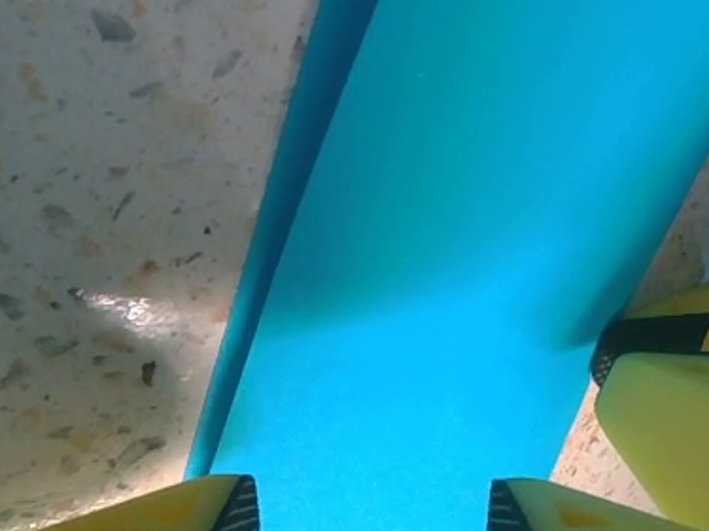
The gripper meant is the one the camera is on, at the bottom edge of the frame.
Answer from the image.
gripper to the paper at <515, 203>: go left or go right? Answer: Right.
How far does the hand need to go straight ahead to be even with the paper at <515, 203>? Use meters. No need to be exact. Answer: 0.04 meters.
